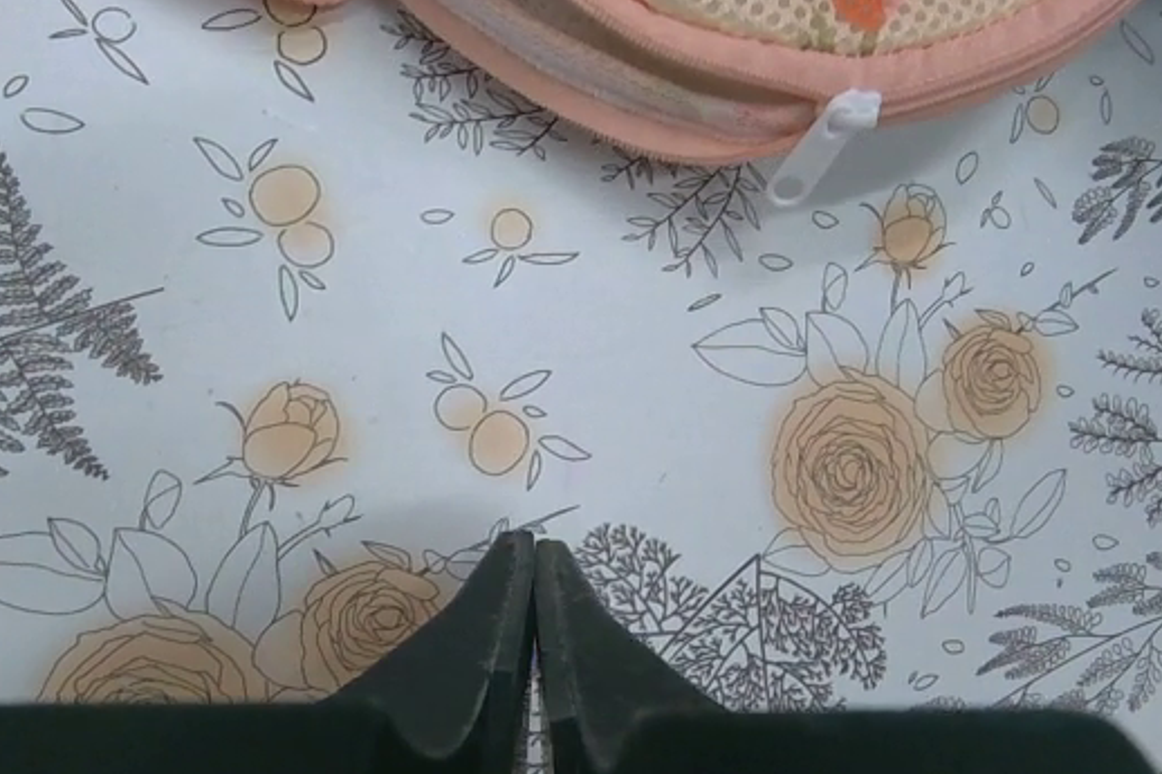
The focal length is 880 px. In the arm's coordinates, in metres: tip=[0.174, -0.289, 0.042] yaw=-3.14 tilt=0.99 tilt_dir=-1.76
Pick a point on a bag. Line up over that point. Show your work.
Bag: at (705, 34)
Spot straight below the gripper: (502, 554)
Gap right in the image ~ 0.022 m
Gap up in the image ~ 0.084 m
Image right, in the arm's axes = (cos(yaw), sin(yaw)) = (cos(-3.14), sin(-3.14)) = (-1.000, -0.002)
Image up, in the arm's axes = (-sin(yaw), cos(yaw)) = (0.002, -1.000)
Move = gap right * image right + gap up * image up = 0.022 * (-1.000, -0.002) + 0.084 * (0.002, -1.000) = (-0.022, -0.084) m
Goal = tip + move = (0.174, -0.289) + (-0.022, -0.084) = (0.152, -0.373) m
Distance to move = sqrt((-0.022)**2 + (-0.084)**2) = 0.087 m
Already lined up (within 0.02 m)? 0.087 >= 0.02, so no
